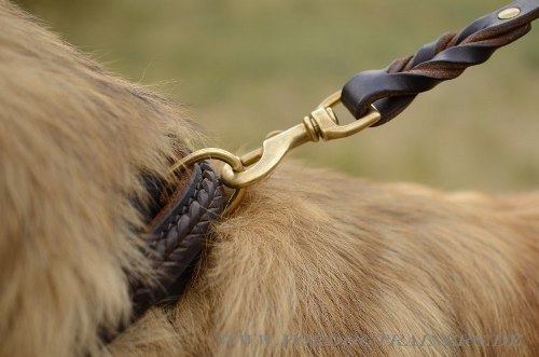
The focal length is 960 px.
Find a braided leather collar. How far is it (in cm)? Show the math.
Position in the image: (177, 233)
Edges: (137, 316), (205, 162)
Apparent size = √((205 − 137)² + (316 − 162)²) = 168 px
Physical size ≈ 10.0 cm
Depth = focal length × physical size / apparent size = 960 × 10.0 / 168 = 57.1 cm
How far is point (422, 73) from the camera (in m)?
0.65
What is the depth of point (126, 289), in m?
0.54
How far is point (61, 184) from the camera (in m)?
0.52
